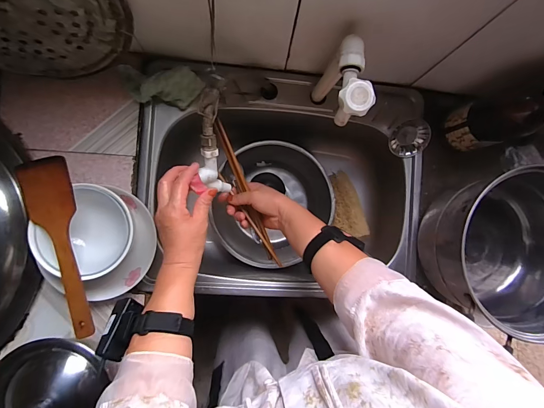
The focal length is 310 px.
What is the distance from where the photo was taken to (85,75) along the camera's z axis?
21.79 inches

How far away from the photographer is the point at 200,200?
43.9 cm

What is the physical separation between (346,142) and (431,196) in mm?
239

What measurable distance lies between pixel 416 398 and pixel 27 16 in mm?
630

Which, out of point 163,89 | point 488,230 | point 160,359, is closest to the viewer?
point 160,359

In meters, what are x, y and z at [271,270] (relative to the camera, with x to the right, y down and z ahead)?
(0.000, 0.141, 0.653)

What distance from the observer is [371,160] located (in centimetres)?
71.1

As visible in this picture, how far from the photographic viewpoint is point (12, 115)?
0.55 metres

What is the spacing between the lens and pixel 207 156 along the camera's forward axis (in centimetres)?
45.7

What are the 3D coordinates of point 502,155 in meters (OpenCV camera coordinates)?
(0.483, -0.101, 0.620)

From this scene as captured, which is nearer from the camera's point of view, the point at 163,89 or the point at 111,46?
the point at 111,46

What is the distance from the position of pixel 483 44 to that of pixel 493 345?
0.54 m

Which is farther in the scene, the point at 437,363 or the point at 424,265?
the point at 424,265

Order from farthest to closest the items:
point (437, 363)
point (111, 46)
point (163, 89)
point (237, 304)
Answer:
point (237, 304) → point (163, 89) → point (111, 46) → point (437, 363)

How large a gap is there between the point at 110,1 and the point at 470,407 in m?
0.58

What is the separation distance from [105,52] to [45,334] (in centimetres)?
48.2

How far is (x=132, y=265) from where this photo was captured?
1.779 ft

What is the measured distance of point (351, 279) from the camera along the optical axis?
1.249ft

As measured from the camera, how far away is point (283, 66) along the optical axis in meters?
0.57

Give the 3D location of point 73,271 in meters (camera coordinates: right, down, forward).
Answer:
(-0.288, 0.099, 0.463)

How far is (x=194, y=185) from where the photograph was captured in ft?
1.46

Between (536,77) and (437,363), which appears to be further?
(536,77)

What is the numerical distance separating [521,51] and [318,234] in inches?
18.76
